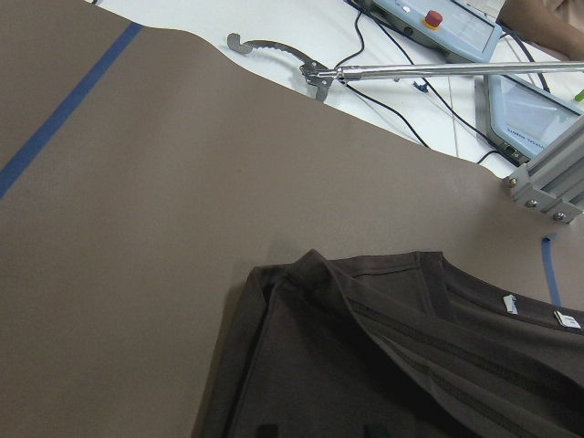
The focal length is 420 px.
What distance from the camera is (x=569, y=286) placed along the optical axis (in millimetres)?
365

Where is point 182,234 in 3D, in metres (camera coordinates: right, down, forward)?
(-0.067, 0.008, 0.260)

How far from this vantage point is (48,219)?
0.23 metres

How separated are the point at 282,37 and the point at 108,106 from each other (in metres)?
0.40

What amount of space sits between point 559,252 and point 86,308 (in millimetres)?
389

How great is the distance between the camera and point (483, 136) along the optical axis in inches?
26.02

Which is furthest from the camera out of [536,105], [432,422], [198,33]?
[536,105]

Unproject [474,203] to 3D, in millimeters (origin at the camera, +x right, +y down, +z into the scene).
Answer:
(163, -16, 381)

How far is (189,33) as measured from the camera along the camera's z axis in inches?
14.52

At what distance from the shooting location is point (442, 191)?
0.38m

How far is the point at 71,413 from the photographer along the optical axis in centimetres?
18.9

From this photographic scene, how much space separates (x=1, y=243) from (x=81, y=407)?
3.77 inches

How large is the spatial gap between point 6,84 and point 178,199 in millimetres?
136

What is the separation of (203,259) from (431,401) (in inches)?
6.32

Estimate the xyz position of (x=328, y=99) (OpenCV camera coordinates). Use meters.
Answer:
(0.050, -0.167, 0.579)

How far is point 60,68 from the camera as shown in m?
0.30

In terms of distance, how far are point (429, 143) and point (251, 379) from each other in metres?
0.48

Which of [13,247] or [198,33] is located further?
[198,33]

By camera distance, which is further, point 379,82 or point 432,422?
point 379,82

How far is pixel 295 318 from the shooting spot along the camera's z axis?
9.99 inches

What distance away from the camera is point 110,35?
0.34 meters

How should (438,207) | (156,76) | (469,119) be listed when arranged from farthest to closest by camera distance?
(469,119)
(438,207)
(156,76)
